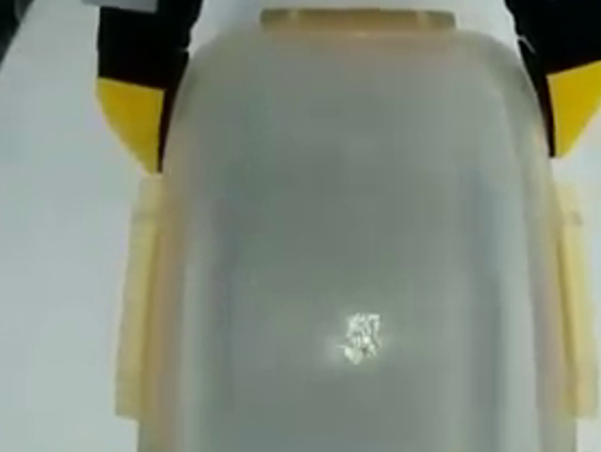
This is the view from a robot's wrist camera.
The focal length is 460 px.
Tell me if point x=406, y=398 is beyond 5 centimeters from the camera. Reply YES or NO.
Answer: YES
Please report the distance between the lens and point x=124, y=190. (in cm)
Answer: About 20.3 centimeters
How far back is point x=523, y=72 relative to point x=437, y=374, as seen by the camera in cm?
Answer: About 2.4 centimeters
